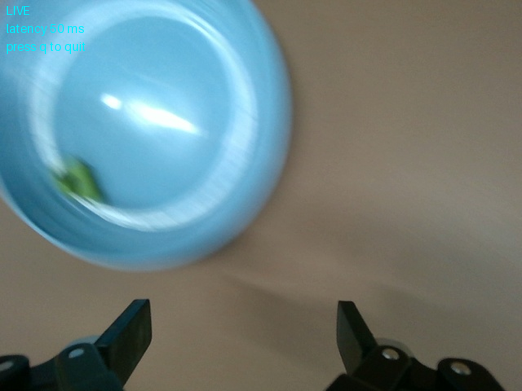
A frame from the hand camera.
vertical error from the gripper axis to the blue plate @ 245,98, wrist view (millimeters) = 122 up
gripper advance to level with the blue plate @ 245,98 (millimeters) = 45
